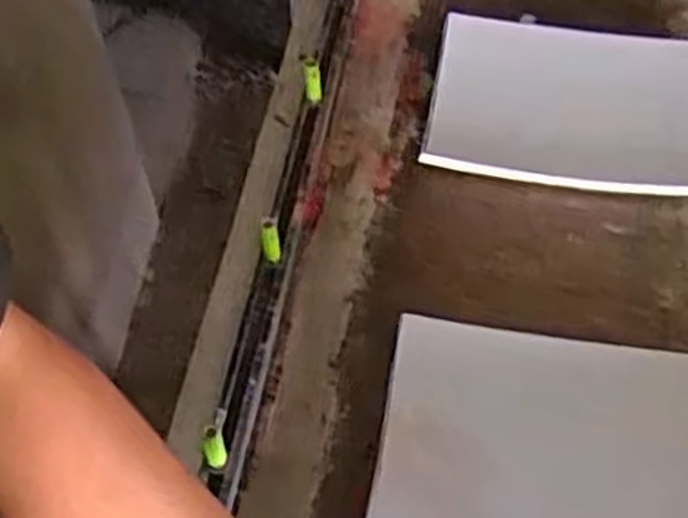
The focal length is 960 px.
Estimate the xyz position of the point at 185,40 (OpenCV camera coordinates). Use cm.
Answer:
(-30.0, -41.3, 186.6)

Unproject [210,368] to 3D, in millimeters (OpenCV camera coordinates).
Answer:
(-101, 83, 728)

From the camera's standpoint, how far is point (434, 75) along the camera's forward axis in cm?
93.9

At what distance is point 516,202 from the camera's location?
33.35 inches

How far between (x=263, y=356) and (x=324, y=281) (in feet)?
0.34

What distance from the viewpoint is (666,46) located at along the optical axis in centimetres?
94.0

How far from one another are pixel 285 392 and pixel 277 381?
1.1cm

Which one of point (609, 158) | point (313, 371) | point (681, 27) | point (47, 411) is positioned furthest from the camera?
point (681, 27)

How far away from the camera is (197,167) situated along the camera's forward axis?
1.89m

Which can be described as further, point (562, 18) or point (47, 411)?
point (562, 18)

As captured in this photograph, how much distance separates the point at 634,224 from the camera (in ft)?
2.73

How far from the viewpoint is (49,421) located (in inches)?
18.51

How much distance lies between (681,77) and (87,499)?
0.69 m

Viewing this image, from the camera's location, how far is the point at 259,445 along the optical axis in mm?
724

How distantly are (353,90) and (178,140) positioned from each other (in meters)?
1.00

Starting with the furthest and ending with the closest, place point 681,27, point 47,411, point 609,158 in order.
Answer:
point 681,27 → point 609,158 → point 47,411

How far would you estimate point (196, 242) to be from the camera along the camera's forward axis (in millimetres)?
1853

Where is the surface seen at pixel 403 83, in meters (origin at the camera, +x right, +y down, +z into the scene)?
(0.058, -0.170, 0.944)

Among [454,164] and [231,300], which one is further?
[454,164]

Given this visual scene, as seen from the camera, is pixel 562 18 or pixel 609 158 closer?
pixel 609 158

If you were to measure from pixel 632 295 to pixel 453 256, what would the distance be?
152 millimetres

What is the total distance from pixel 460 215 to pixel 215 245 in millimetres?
1066

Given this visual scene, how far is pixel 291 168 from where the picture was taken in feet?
2.78
